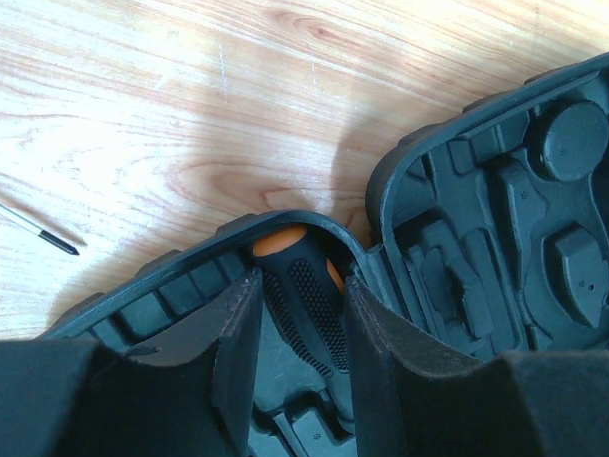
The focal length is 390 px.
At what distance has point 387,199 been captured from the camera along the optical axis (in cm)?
13.9

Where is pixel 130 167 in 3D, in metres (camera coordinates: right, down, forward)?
(-0.065, -0.023, 0.147)

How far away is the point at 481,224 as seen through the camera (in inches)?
6.69

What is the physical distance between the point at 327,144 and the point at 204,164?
5.1 cm

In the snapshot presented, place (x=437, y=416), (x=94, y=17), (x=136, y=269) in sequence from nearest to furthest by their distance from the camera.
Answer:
(x=437, y=416)
(x=94, y=17)
(x=136, y=269)

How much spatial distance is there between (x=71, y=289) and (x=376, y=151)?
0.137 m

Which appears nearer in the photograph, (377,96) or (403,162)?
(403,162)

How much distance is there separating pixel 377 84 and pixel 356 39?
0.064ft

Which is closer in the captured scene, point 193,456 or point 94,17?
point 193,456

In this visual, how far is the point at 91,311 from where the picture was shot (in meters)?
0.122

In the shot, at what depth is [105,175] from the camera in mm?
145

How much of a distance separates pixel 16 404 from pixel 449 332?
0.172 meters

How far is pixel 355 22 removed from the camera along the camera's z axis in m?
0.154

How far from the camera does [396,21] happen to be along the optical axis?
158 millimetres

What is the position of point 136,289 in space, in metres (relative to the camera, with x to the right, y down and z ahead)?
(-0.054, 0.020, 0.125)

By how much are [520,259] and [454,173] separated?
51 millimetres

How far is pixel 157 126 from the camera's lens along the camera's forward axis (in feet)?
0.477

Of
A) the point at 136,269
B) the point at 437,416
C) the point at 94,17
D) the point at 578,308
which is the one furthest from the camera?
the point at 578,308

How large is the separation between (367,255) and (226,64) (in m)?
0.088

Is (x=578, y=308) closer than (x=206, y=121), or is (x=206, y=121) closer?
(x=206, y=121)

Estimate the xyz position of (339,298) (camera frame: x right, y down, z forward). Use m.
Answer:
(0.013, 0.026, 0.145)

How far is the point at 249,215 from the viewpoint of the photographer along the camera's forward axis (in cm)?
15.5

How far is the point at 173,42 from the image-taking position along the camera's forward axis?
0.459 ft
